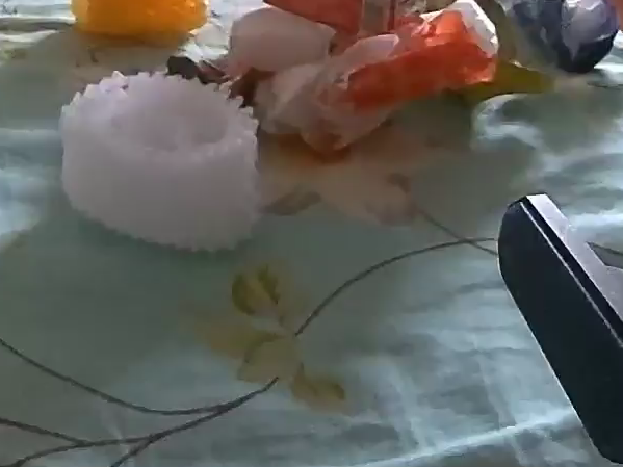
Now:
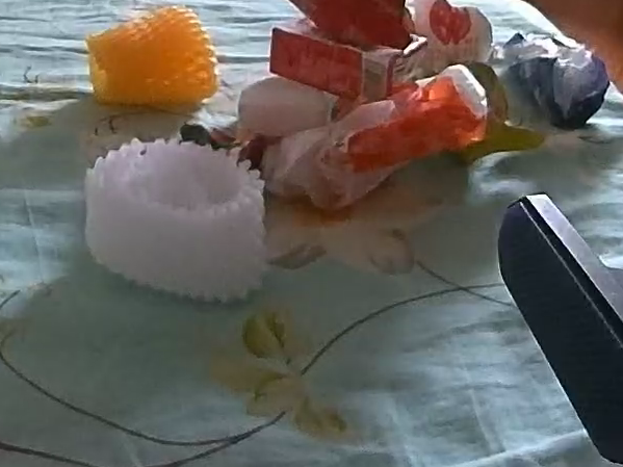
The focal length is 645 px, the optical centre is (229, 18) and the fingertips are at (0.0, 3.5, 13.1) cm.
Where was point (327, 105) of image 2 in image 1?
[324, 39]
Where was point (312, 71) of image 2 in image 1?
[308, 2]
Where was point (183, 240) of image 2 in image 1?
[168, 186]
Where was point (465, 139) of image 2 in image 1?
[472, 79]
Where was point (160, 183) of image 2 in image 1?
[143, 122]
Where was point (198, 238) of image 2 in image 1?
[184, 183]
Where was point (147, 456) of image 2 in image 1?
[128, 426]
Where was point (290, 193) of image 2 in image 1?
[283, 133]
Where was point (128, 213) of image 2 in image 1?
[108, 156]
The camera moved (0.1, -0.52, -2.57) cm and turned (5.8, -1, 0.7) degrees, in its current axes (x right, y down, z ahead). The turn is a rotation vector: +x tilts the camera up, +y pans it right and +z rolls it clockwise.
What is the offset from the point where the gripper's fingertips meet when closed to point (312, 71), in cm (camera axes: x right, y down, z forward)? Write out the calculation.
Match in image 1: (308, 2)
Lens distortion: small
With the camera's turn undone = (308, 2) rotated by (-5.8, 1, -0.7) degrees = (320, 66)
Shift in x = 320 - 312 = 8 px, too small to triangulate
Depth by eye: about 38.3 cm
Right of the camera = (x - centre x) * depth / focal length = (312 - 229) * 38.3 / 645 = 4.9 cm
Down from the camera = (y - centre y) * depth / focal length = (71 - 18) * 38.3 / 645 = 3.1 cm
From the fingertips = (right, down, depth) - fingertips = (4.9, 3.1, 38.3) - (0.0, 3.5, 13.1) = (4.9, -0.4, 25.2) cm
If I closed now, would that point be between the fingertips? no
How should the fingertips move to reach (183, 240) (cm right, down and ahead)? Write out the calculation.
Match in image 1: (168, 186)
Lens distortion: too large to triangulate
Depth by eye: about 24.8 cm
Right of the camera: about -1.9 cm
Down from the camera: about 9.0 cm
From the fingertips = (right, down, depth) - fingertips = (-1.9, 9.0, 24.8) - (0.0, 3.5, 13.1) = (-1.9, 5.5, 11.7) cm
If I closed now, would that point be between the fingertips? no
